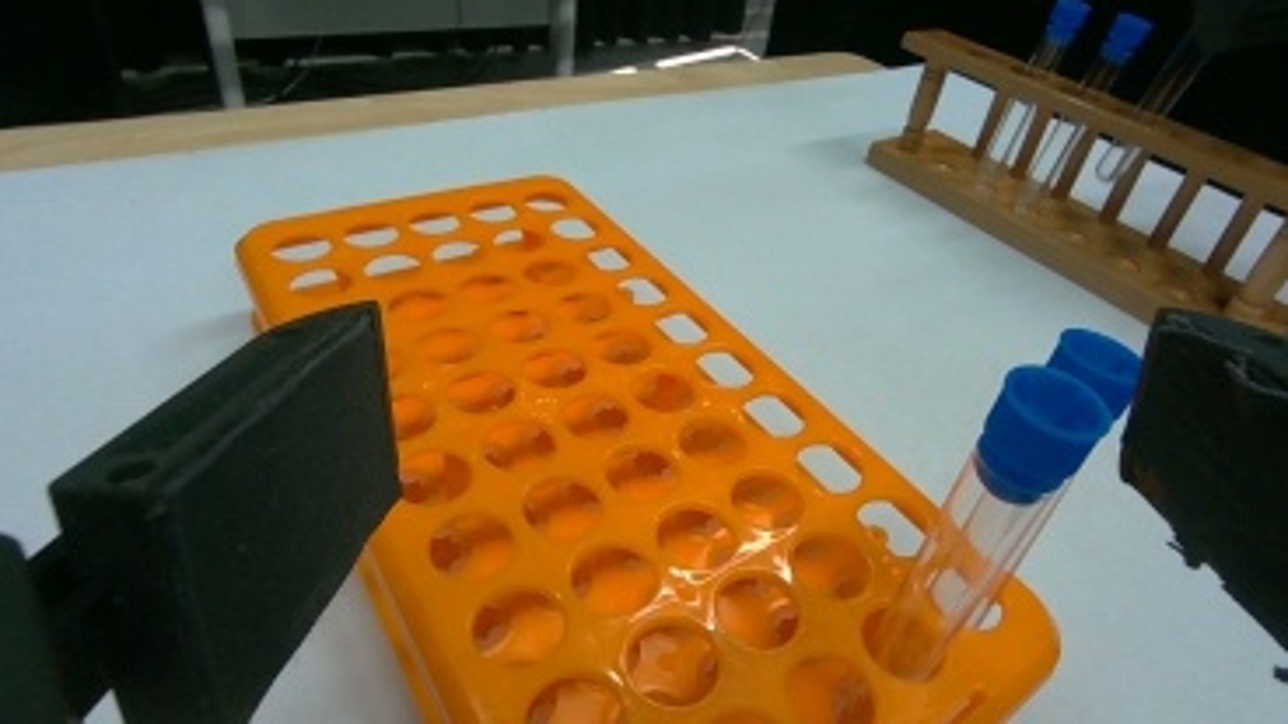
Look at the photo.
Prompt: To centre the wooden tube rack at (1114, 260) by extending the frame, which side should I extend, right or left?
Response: right

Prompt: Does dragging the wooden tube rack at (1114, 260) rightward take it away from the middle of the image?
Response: yes

